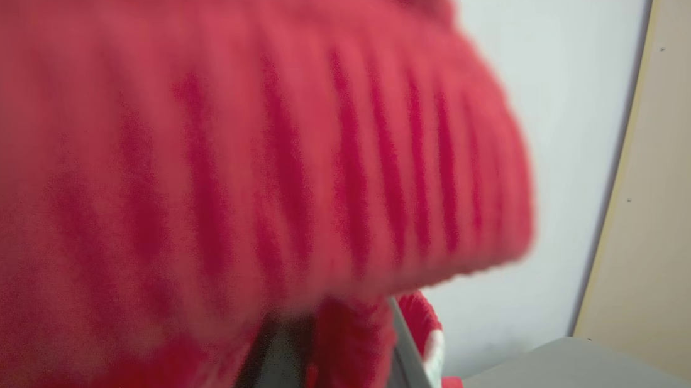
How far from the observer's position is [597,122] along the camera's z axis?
65.4 centimetres

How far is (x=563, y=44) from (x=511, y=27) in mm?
145

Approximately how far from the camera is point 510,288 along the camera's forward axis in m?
0.643

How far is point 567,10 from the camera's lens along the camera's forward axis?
54.0 cm

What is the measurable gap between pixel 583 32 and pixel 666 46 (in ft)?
0.844

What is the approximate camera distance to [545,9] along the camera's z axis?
20.33 inches

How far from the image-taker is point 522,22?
0.499 meters

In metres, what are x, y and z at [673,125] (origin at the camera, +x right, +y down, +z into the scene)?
(0.717, -0.151, 0.653)

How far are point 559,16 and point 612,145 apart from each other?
1.139ft

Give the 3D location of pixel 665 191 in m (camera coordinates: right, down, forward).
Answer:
(0.689, -0.006, 0.641)

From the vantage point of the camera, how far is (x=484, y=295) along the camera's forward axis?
61.1cm

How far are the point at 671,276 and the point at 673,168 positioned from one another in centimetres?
23.5

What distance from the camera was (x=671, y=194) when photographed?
0.643 metres

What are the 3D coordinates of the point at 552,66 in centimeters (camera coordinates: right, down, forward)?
(37.0, -22.9, 55.7)

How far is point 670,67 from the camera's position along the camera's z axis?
0.647 m

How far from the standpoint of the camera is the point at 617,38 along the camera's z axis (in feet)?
2.041

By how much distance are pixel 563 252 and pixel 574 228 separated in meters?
0.062
